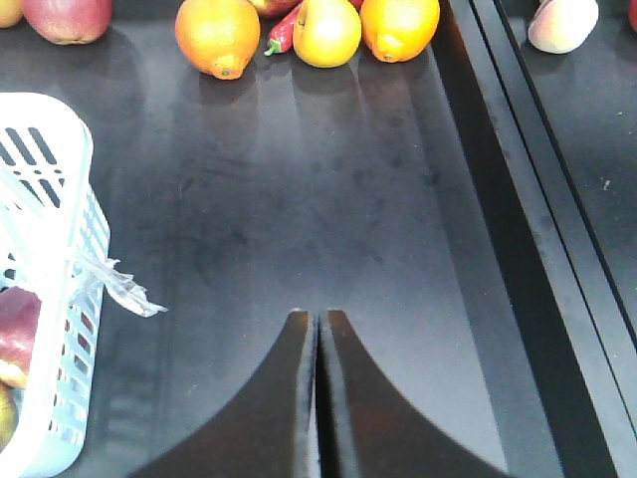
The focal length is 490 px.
Measured from the camera, point (185, 62) is 598 mm away.
Of the two, point (452, 73) and point (236, 427), the one nearest the camera is point (236, 427).
Point (295, 104) is at a depth of 577 mm.
